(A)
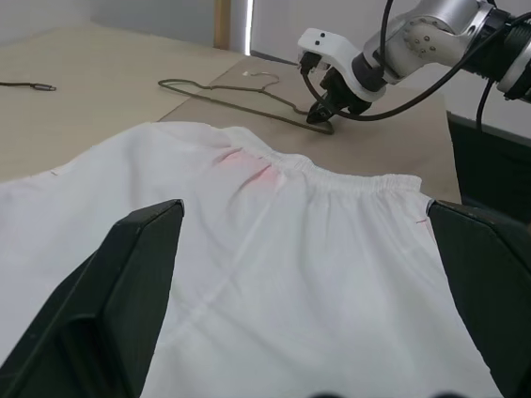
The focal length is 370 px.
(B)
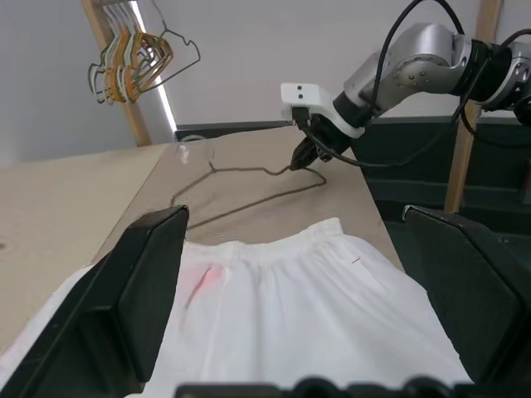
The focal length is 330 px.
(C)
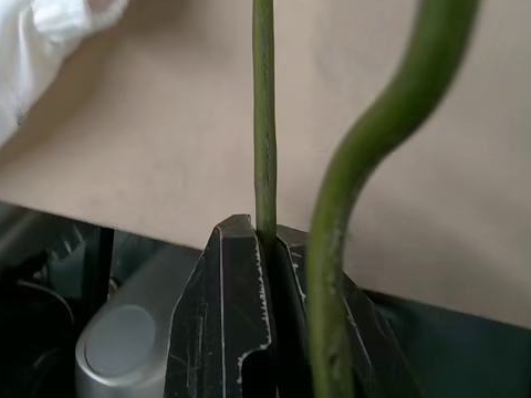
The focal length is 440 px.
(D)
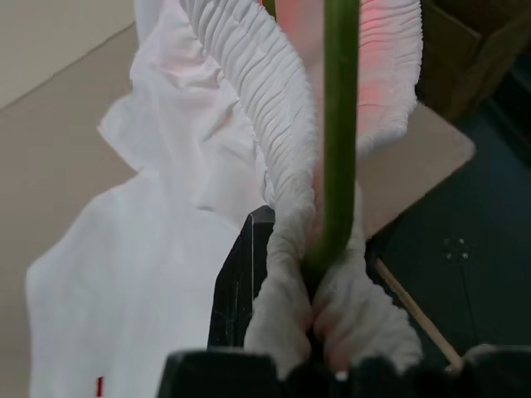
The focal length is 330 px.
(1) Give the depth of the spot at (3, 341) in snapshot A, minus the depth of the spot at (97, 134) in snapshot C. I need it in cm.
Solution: 7.5 centimeters
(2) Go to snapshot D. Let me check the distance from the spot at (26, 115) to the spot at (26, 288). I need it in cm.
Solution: About 21.1 centimeters
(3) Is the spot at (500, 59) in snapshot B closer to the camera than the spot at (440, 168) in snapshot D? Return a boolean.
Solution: False
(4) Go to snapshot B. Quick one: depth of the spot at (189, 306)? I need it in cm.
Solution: About 32.2 centimeters
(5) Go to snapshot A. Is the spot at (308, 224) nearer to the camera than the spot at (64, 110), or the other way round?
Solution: The spot at (308, 224)
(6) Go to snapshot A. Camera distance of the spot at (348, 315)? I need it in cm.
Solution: About 25.8 centimeters
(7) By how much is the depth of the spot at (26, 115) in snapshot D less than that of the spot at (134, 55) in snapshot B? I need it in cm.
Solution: 26.1 centimeters
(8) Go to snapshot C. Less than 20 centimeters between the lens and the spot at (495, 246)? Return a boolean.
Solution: True
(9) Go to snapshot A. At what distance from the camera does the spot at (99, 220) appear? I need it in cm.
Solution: About 30.1 centimeters
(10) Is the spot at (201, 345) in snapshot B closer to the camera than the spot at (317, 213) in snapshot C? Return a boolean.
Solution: False
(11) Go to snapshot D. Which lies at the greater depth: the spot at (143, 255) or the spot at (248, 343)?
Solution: The spot at (143, 255)
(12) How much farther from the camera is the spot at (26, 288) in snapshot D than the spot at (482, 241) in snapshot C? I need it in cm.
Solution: 18.2 centimeters
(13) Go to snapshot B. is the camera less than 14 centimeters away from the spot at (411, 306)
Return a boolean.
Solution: False
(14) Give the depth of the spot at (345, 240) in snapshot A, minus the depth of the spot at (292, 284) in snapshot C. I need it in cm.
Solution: 24.8 centimeters
